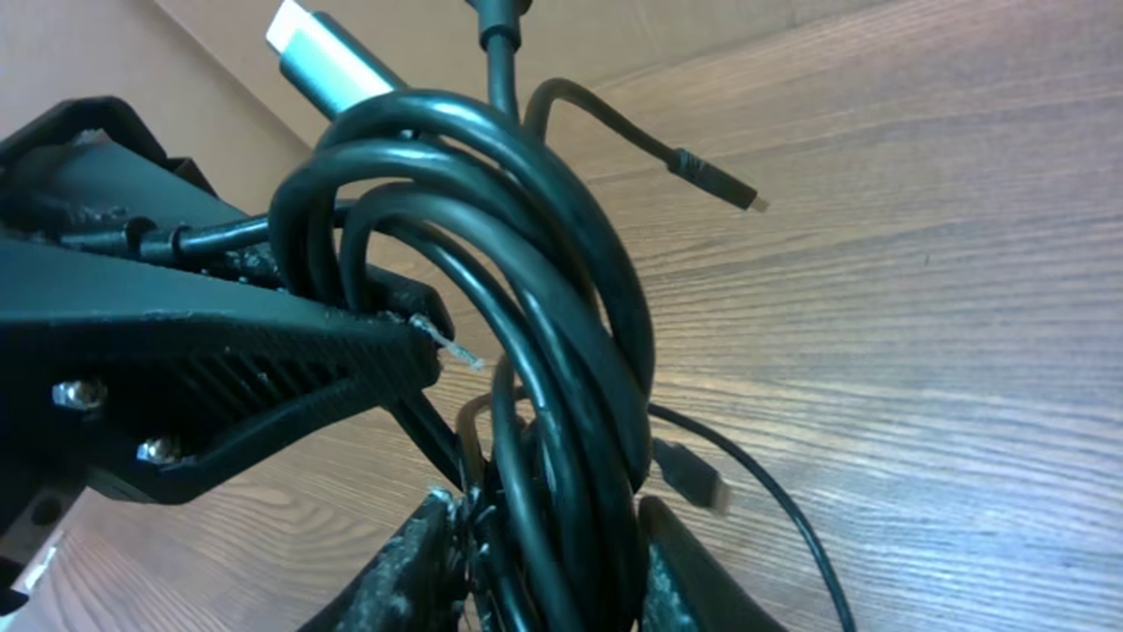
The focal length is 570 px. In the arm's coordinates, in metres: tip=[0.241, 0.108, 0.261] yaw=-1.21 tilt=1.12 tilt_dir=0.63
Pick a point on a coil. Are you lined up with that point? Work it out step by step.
Coil: pixel (546, 301)
Going straight down, the gripper lands at: (555, 522)
Gap right in the picture: about 0.018 m
Gap up in the picture: about 0.016 m
Picture right, in the arm's axes = (cos(yaw), sin(yaw)) = (cos(-1.21), sin(-1.21)) = (0.353, -0.936)
Picture up, in the arm's axes = (-sin(yaw), cos(yaw)) = (0.936, 0.353)
Move = gap right * picture right + gap up * picture up = 0.018 * (0.353, -0.936) + 0.016 * (0.936, 0.353) = (0.021, -0.011) m
Goal = tip + move = (0.241, 0.108) + (0.021, -0.011) = (0.262, 0.097) m
Distance to move = sqrt(0.021^2 + (-0.011)^2) = 0.024 m
Lined up (within 0.02 m)? 0.024 >= 0.02, so no
